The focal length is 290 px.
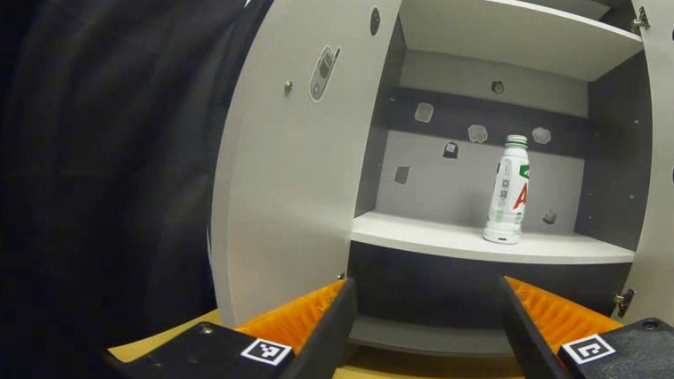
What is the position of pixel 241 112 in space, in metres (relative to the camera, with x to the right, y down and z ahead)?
(-0.054, -0.043, 0.144)

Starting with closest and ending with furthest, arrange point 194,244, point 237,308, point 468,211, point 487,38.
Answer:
point 237,308 < point 487,38 < point 468,211 < point 194,244

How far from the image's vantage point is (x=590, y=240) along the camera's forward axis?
0.40m

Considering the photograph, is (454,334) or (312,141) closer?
(312,141)

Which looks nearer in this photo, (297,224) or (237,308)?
(237,308)

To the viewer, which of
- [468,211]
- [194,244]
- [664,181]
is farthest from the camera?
[194,244]

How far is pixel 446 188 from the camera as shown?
60.8cm

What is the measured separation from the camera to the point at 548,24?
0.31 m

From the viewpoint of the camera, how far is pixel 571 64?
16.07 inches

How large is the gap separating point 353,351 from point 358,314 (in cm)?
11.3

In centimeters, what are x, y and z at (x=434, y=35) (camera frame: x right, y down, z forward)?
(18.9, -37.6, 50.0)

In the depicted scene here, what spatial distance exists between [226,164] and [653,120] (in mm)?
563

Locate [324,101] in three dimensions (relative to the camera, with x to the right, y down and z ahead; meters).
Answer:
(-0.013, -0.082, 0.230)

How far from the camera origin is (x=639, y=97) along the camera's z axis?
0.846 ft

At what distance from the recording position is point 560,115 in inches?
19.52

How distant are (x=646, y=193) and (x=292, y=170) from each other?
511mm

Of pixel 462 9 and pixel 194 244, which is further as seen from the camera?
pixel 194 244

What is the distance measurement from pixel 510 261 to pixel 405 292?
0.29 metres

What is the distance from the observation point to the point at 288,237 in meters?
0.22

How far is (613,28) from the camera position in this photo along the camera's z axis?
0.23 m

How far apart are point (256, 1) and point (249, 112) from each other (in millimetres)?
1140

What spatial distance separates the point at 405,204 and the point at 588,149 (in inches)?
18.72

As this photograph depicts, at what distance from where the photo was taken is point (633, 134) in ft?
0.95
